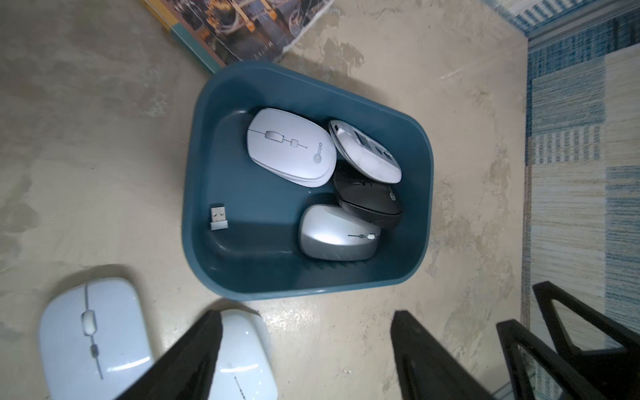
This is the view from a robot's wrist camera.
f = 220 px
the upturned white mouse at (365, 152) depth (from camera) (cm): 23
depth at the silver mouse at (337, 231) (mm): 237
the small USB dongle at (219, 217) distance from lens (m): 0.21
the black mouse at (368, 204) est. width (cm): 4
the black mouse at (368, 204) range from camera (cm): 24
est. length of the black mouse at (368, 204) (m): 0.08
